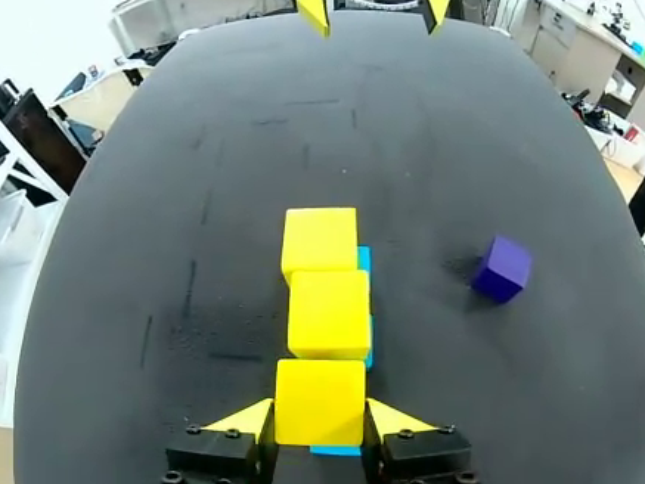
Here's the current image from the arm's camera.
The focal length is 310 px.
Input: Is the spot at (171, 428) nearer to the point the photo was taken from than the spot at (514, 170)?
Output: yep
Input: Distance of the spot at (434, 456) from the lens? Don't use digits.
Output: sixty-two millimetres
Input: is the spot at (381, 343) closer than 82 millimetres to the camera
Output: nope
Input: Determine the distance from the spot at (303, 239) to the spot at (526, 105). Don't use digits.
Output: three hundred ninety millimetres
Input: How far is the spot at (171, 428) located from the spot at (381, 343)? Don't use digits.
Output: one hundred fifty-six millimetres
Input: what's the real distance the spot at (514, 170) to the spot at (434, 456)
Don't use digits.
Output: two hundred eighty-eight millimetres
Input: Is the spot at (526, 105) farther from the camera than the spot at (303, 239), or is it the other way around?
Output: the spot at (526, 105)
